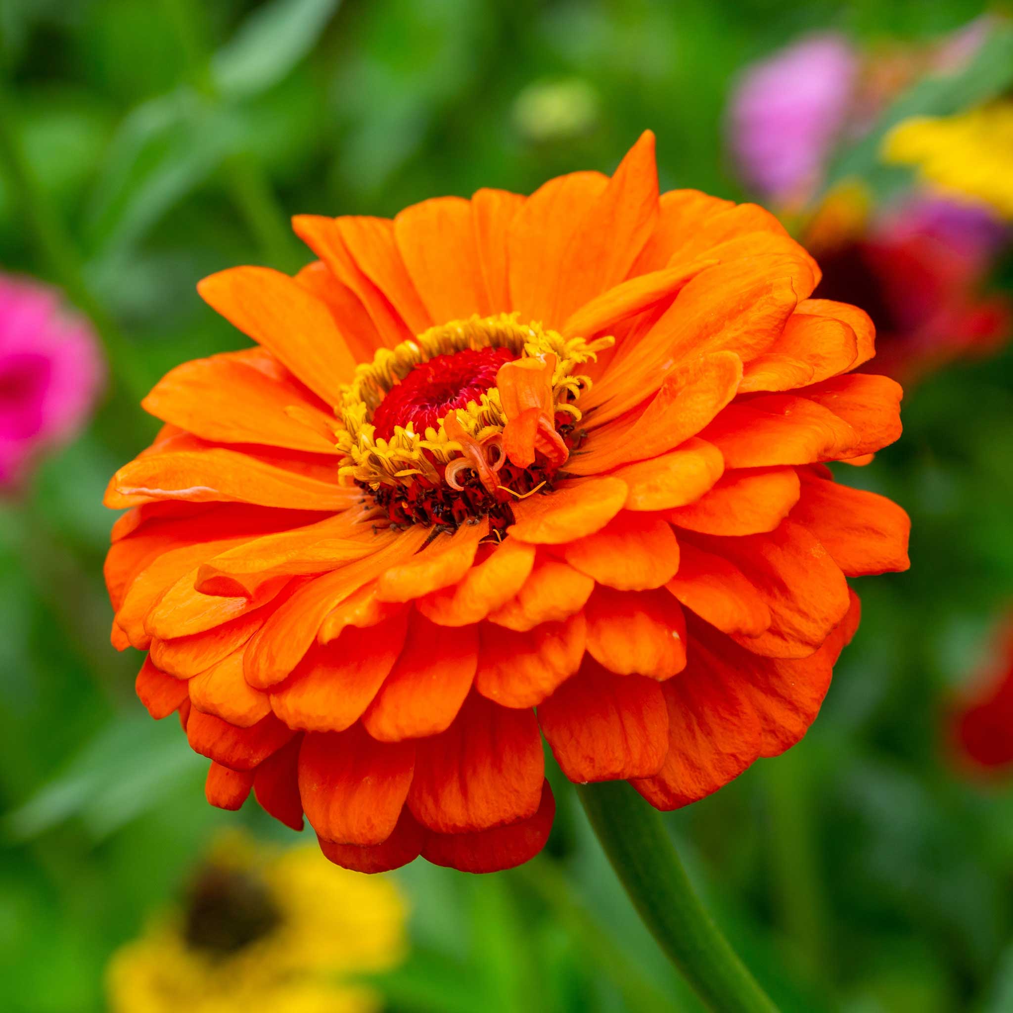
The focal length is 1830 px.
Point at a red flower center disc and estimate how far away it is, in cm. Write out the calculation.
Position in the image: (438, 389)
Endpoints: (374, 425), (510, 349)
Apparent size = √((510 − 374)² + (425 − 349)²) = 156 px
Actual size ≈ 1.4 cm
Distance from the camera = focal length × actual size / apparent size = 1830 × 1.4 / 156 = 16.4 cm
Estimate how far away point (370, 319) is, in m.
0.18
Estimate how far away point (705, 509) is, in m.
0.14
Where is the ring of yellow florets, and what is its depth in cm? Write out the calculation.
Position in the image: (474, 418)
Endpoints: (343, 453), (610, 338)
Apparent size = √((610 − 343)² + (453 − 338)²) = 291 px
Actual size ≈ 2.7 cm
Distance from the camera = focal length × actual size / apparent size = 1830 × 2.7 / 291 = 17.0 cm
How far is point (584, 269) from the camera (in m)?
0.17
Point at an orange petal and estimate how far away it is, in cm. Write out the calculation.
Position in the image: (225, 481)
Endpoints: (114, 475), (356, 489)
Apparent size = √((356 − 114)² + (489 − 475)²) = 242 px
Actual size ≈ 2.1 cm
Distance from the camera = focal length × actual size / apparent size = 1830 × 2.1 / 242 = 15.9 cm
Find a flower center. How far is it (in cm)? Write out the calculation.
Position in the image: (463, 418)
Endpoints: (340, 475), (611, 344)
Apparent size = √((611 − 340)² + (475 − 344)²) = 301 px
Actual size ≈ 2.8 cm
Distance from the camera = focal length × actual size / apparent size = 1830 × 2.8 / 301 = 17.0 cm
